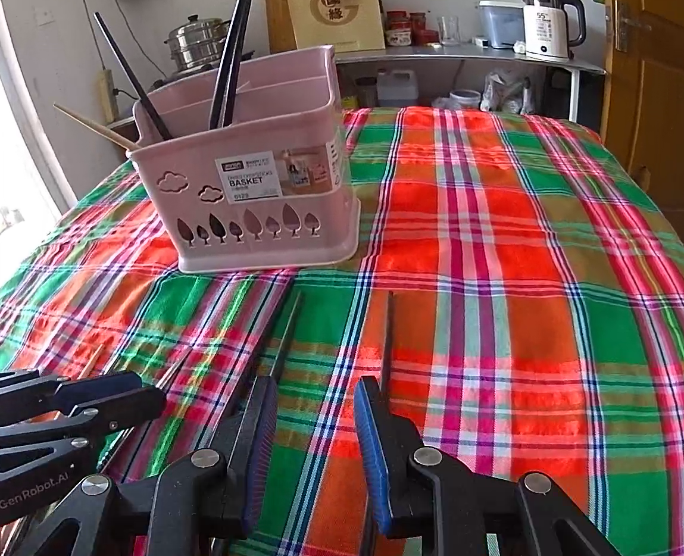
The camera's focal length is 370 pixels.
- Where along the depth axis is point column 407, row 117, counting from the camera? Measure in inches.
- 18.7 in
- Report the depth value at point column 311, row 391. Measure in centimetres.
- 18.3 cm
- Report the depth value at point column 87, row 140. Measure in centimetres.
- 112.0 cm
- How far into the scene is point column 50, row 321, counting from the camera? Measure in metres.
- 0.252 m
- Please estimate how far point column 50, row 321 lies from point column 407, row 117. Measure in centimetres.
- 49.4 cm
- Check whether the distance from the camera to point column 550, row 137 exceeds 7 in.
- Yes
